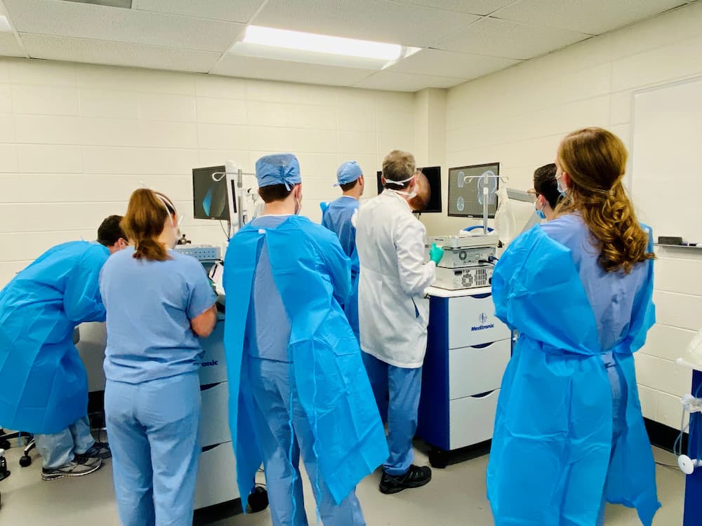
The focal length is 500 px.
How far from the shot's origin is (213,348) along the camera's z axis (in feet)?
7.08

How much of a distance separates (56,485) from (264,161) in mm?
2157

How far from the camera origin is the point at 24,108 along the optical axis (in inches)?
132

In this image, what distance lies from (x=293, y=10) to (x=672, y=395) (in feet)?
9.84

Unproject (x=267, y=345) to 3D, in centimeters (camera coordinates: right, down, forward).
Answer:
(-29, 29, 174)

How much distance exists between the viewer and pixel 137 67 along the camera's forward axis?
3.60 metres

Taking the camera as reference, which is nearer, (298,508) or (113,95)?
(298,508)

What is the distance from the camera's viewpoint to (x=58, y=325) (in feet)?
8.15

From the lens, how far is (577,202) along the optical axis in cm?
144

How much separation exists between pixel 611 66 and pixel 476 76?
1204 mm

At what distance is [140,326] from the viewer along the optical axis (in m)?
1.70

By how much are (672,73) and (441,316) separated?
1.86 meters

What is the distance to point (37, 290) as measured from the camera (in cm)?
243

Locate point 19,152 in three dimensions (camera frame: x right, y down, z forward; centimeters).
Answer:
(-223, -74, 334)

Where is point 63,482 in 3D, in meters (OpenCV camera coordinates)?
(-1.54, 1.17, 2.66)

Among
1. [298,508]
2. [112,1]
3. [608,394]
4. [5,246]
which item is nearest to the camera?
[608,394]

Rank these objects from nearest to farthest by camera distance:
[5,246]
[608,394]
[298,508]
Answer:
[608,394]
[298,508]
[5,246]

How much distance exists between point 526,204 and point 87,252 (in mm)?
2956

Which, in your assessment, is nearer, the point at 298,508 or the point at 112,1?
the point at 298,508

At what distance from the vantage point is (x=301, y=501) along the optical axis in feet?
6.13

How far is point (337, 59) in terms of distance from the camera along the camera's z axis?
356cm

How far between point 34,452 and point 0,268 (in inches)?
48.7

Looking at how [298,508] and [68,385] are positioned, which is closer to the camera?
[298,508]
